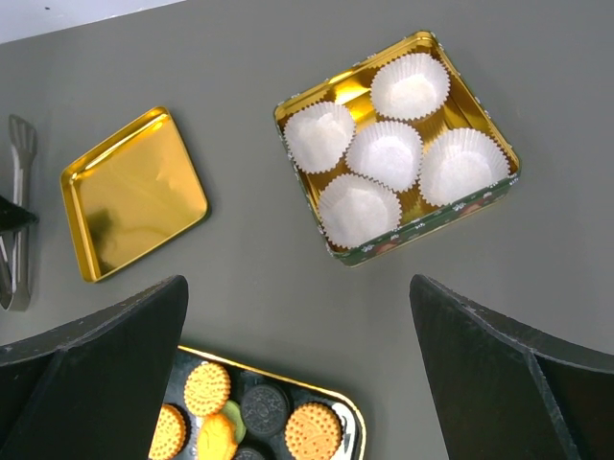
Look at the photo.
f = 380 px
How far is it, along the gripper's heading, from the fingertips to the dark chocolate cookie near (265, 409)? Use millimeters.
That'd be 12 mm.
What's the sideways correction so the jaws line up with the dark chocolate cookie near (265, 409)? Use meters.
Estimate: 0.033 m to the left.
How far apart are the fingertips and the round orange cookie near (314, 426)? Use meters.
The gap is 0.215 m.
